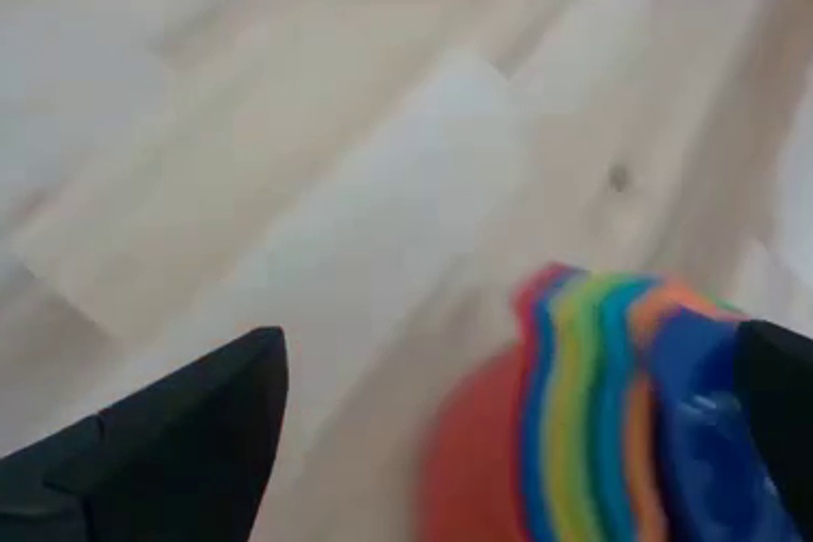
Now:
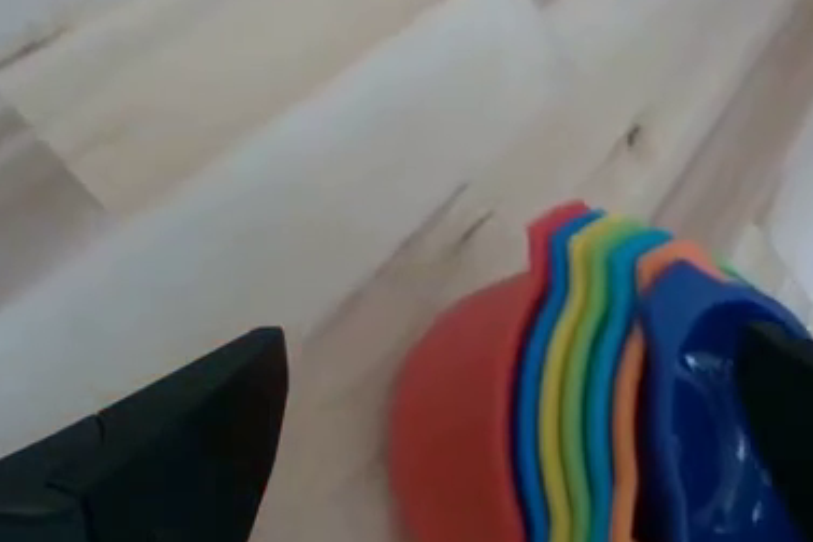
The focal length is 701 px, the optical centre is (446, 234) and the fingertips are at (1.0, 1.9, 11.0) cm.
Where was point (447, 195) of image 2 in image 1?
[443, 270]
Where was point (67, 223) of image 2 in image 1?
[86, 361]
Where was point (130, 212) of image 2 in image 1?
[142, 341]
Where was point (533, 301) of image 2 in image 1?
[524, 369]
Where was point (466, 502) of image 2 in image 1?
out of view
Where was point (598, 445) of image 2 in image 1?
[613, 496]
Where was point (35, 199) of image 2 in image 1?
[53, 344]
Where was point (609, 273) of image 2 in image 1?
[599, 328]
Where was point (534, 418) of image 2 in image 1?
[540, 479]
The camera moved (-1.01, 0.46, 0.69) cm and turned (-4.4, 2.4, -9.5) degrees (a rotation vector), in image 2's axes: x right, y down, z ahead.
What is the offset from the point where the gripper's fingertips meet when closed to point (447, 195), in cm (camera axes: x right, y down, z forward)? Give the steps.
Match in image 1: (443, 270)
Lens distortion: small
Corrected for the turn = (443, 270) rotated by (4.4, -2.4, 9.5) degrees = (412, 213)
Parallax in x = 412 - 447 = -35 px
Pixels from centre = 412 - 446 = -34 px
Depth = (focal length × move right - pixels from centre × move ahead) / parallax = (701 × (-1.01) - (-34) × 0.69) / (-35) = (-708.01 - (-23.46)) / (-35) = -684.55 / (-35) = 19.6 cm
Right of the camera = (x - centre x) × depth / focal length = (447 - 446) × 19.6 / 701 = 0.0 cm
Down from the camera = (y - centre y) × depth / focal length = (195 - 234) × 19.6 / 701 = -1.1 cm
Offset = (right, down, depth) - fingertips = (0.0, -1.1, 19.6) - (1.0, 1.9, 11.0) = (-1.0, -3.0, 8.6) cm
Is that point where the fingertips would close? no
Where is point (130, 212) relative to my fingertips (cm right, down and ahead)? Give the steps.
Match in image 1: (142, 341)
Lens distortion: small
Corrected for the turn = (142, 341) rotated by (4.4, -2.4, 9.5) degrees = (99, 234)
Parallax in x = 99 - 130 = -31 px
Pixels from centre = 99 - 446 = -347 px
Depth = (focal length × move right - pixels from centre × move ahead) / parallax = (701 × (-1.01) - (-347) × 0.69) / (-31) = (-708.01 - (-239.43)) / (-31) = -468.58 / (-31) = 15.1 cm
Right of the camera = (x - centre x) × depth / focal length = (130 - 446) × 15.1 / 701 = -6.8 cm
Down from the camera = (y - centre y) × depth / focal length = (212 - 234) × 15.1 / 701 = -0.5 cm
Offset = (right, down, depth) - fingertips = (-6.8, -0.5, 15.1) - (1.0, 1.9, 11.0) = (-7.8, -2.4, 4.1) cm
Is that point where the fingertips would close? no
